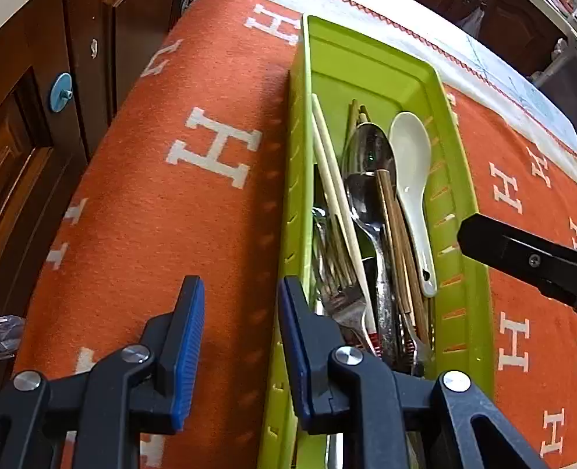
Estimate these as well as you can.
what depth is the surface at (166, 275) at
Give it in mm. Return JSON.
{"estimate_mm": 162}
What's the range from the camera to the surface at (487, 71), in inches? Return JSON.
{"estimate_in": 16.5}
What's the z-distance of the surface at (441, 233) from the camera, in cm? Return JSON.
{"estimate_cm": 21.8}
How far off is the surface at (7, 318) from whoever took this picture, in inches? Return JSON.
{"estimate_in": 9.8}
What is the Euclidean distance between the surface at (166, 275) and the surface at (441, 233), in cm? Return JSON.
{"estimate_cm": 16.7}
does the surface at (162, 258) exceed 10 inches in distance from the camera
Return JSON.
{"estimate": false}
